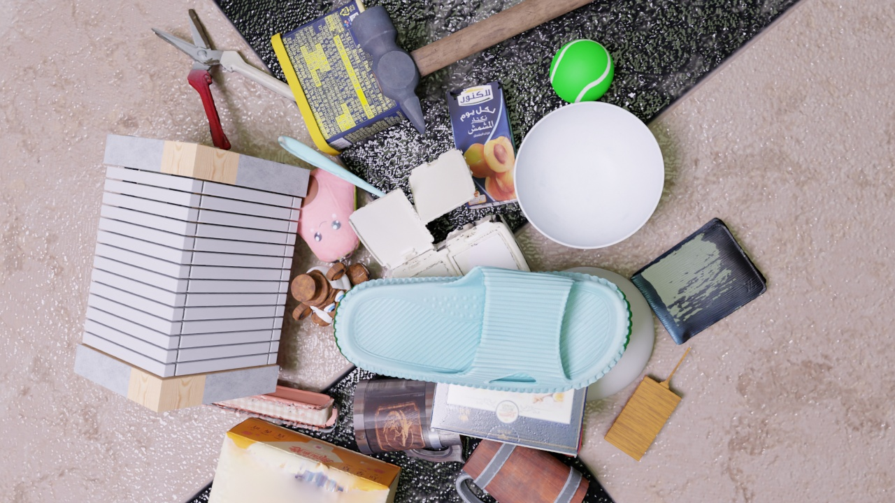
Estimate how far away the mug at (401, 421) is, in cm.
70.2
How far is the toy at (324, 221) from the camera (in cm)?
71.7
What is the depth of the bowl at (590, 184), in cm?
66.2
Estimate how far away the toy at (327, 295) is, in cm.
69.1
